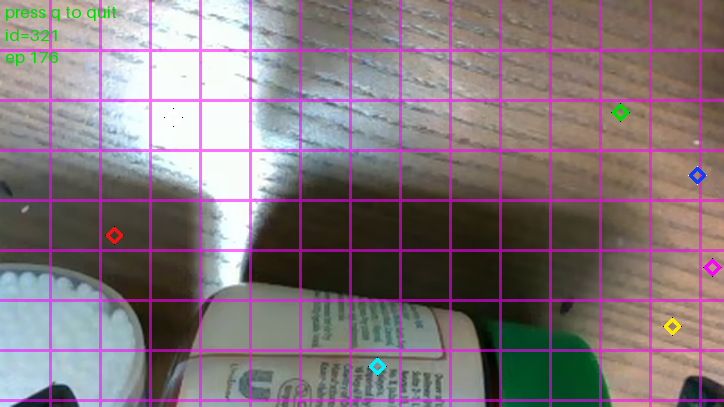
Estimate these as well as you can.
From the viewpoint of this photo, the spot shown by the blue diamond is 12.8 cm away.
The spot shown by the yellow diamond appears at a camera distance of 14.9 cm.
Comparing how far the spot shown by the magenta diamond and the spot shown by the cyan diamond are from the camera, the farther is the spot shown by the magenta diamond.
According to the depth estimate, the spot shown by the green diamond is 12.3 cm from the camera.
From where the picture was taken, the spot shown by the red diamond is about 15.1 cm away.
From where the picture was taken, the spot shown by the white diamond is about 13.3 cm away.
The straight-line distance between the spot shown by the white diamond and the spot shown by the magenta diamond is 13.2 cm.
